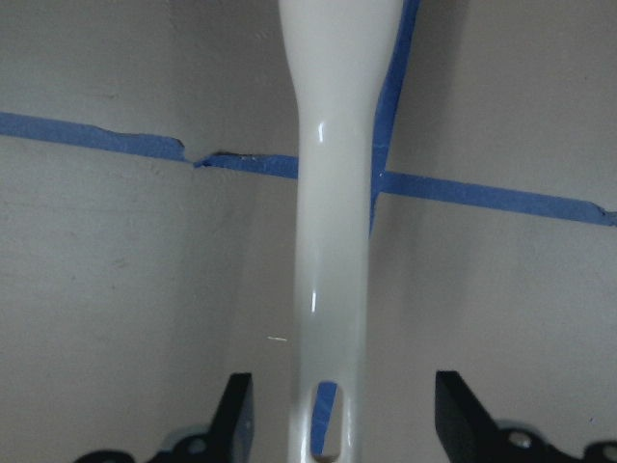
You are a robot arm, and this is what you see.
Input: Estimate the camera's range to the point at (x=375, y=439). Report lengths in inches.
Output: about 10.0in
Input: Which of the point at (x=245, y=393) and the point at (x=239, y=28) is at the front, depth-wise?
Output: the point at (x=245, y=393)
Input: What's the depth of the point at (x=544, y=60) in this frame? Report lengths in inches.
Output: about 7.2in
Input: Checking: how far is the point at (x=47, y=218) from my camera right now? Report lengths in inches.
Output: about 8.2in
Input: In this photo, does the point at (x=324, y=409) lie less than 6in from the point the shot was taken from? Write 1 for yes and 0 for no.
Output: 0
